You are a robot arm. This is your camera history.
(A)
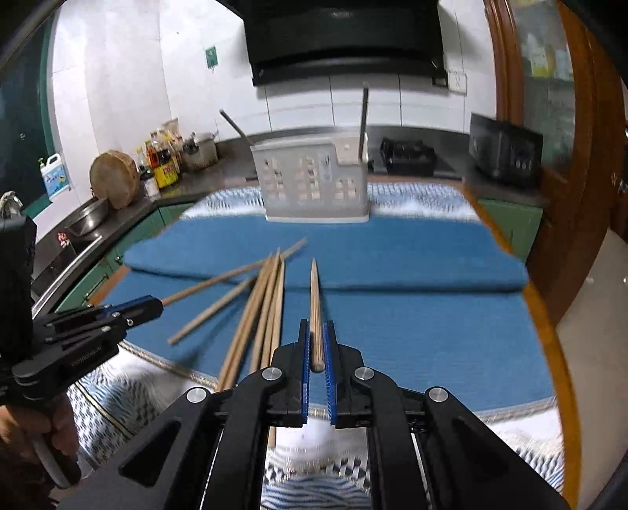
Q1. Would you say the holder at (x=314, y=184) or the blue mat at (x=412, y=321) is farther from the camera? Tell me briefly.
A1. Looks like the holder.

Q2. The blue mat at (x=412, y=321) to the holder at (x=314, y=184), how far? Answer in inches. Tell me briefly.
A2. My estimate is 10.2in.

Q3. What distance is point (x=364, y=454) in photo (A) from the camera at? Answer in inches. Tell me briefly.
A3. Roughly 5.5in.

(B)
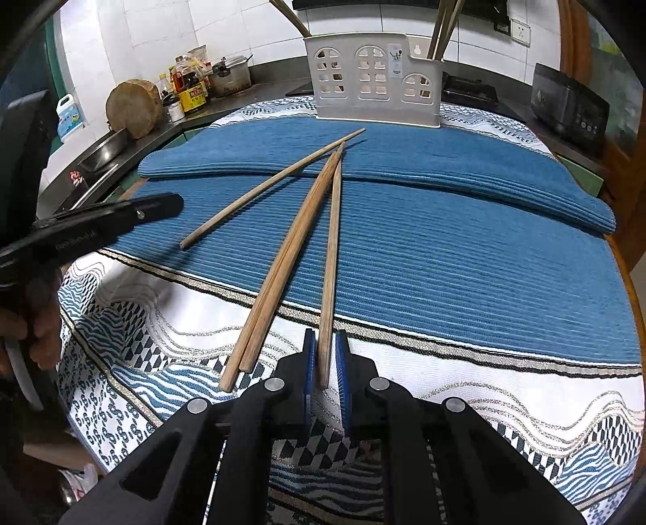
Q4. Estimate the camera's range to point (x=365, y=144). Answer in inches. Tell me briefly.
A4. Maybe 10.1in.

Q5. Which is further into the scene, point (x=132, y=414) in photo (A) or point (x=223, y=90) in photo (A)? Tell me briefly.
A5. The farther one is point (x=223, y=90) in photo (A).

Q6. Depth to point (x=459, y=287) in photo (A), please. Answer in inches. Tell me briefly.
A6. Roughly 9.9in.

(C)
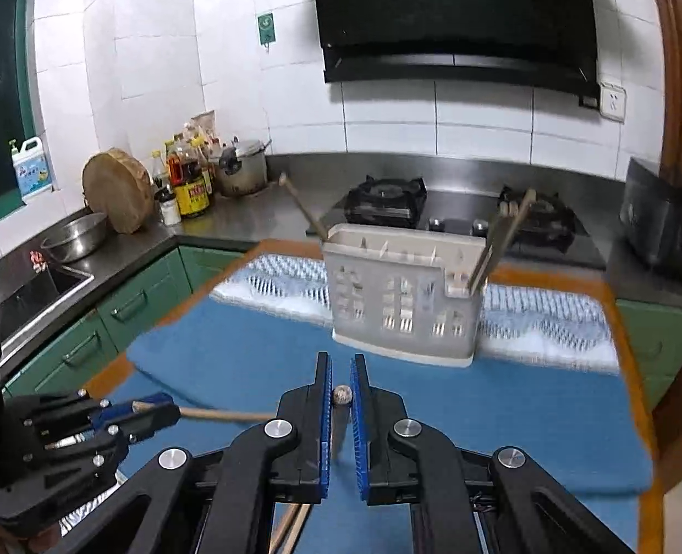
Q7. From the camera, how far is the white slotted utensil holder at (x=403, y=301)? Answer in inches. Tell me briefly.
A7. Somewhere near 14.8in.

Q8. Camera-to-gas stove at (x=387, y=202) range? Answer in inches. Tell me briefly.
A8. The gas stove at (x=387, y=202) sits about 35.9in away.

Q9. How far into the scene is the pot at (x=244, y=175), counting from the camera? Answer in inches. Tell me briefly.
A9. Close to 45.3in.

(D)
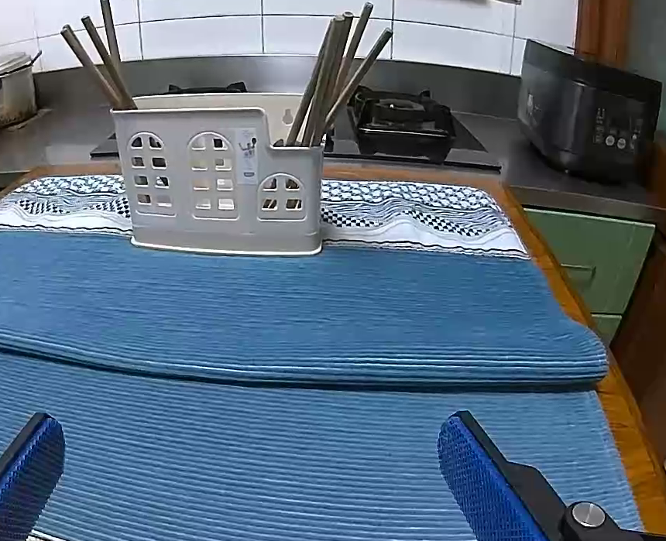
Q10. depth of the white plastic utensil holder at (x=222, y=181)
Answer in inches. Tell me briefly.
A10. Estimated at 16.1in.

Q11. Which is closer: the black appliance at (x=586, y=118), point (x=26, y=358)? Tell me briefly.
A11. That's point (x=26, y=358).

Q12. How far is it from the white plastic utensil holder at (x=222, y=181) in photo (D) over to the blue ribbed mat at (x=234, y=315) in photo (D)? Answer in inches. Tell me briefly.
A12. Close to 4.9in.

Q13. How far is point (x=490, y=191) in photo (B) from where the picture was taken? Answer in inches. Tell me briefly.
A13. Roughly 7.1in from the viewpoint.

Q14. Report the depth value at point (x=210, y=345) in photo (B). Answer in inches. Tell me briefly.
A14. Looks like 5.3in.

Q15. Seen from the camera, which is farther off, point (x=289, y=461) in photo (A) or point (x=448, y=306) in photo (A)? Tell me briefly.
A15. It would be point (x=448, y=306) in photo (A).

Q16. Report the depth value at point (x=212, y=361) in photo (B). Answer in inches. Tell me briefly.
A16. 5.1in, roughly.

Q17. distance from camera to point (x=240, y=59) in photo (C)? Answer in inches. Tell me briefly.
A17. Maybe 43.8in.

